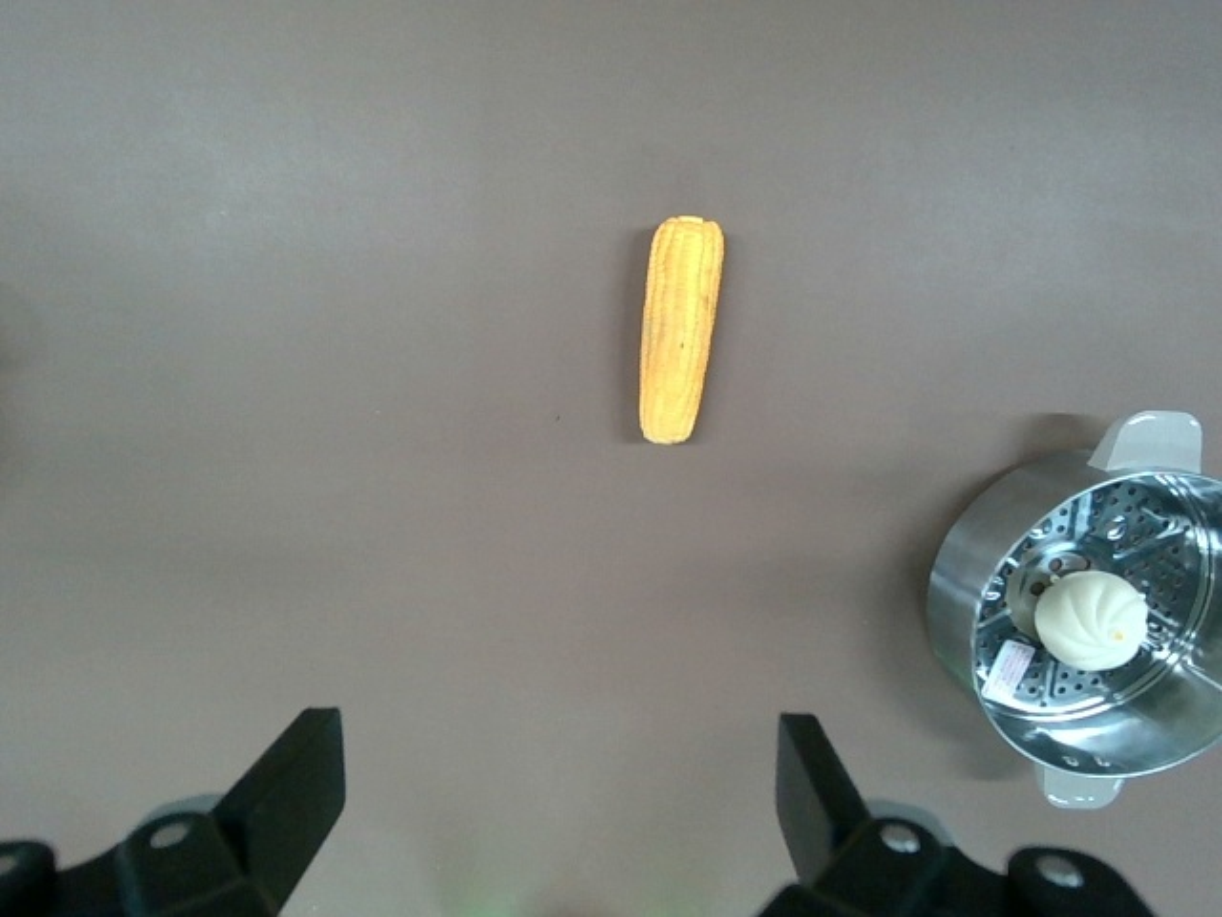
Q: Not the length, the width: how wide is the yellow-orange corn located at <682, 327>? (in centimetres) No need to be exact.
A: 5 cm
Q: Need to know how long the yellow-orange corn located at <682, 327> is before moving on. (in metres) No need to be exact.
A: 0.16 m
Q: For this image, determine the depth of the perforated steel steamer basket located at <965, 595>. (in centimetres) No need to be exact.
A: 54 cm
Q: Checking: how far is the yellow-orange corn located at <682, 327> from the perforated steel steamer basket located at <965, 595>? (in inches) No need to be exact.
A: 11 in
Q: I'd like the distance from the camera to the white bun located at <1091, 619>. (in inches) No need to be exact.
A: 22 in
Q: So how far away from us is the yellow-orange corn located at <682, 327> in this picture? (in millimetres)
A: 504 mm
